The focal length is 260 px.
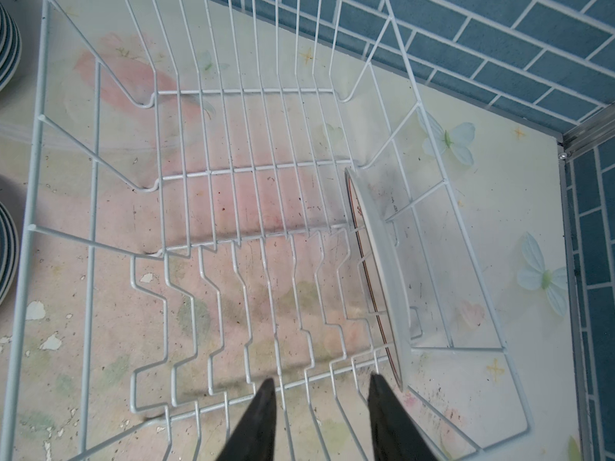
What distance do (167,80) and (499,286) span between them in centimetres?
52.5

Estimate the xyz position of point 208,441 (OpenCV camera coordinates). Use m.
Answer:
(-0.096, 0.192, 0.249)

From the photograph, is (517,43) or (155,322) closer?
(155,322)

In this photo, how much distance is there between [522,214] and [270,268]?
1.280ft

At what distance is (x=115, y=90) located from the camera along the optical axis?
0.35 metres

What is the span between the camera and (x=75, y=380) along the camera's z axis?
0.25 meters

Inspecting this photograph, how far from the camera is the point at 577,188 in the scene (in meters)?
0.46

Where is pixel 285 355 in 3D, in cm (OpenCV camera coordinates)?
(-2.3, 12.9, 28.1)

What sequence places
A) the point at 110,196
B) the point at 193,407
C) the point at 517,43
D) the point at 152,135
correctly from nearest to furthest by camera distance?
the point at 193,407
the point at 110,196
the point at 152,135
the point at 517,43

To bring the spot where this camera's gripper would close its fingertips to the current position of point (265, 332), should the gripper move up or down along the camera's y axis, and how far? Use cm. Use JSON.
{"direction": "down", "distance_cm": 5.2}

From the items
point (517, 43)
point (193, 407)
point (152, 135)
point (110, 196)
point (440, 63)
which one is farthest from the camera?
point (440, 63)

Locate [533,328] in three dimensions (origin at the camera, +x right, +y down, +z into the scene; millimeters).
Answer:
(306, 124, 330)

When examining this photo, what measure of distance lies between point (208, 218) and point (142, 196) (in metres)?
0.08

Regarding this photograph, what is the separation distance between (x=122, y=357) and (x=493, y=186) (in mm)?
526

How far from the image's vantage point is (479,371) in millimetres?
303

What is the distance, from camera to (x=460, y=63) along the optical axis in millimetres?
430

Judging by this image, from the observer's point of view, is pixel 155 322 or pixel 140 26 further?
pixel 140 26

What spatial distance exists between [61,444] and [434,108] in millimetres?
596

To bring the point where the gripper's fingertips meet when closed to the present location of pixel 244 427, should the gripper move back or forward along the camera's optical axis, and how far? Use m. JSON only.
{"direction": "back", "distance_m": 0.023}

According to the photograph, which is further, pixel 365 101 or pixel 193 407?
pixel 365 101

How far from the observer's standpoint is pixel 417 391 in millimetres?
285

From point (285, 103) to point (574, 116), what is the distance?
51.3cm

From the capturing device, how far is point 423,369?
29.4 centimetres

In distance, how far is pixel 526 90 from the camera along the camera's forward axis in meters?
0.43

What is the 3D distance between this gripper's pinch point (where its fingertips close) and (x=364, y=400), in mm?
223

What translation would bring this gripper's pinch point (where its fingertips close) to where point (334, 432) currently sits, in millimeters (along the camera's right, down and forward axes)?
(25, 144, 171)

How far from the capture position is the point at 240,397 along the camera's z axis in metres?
0.26
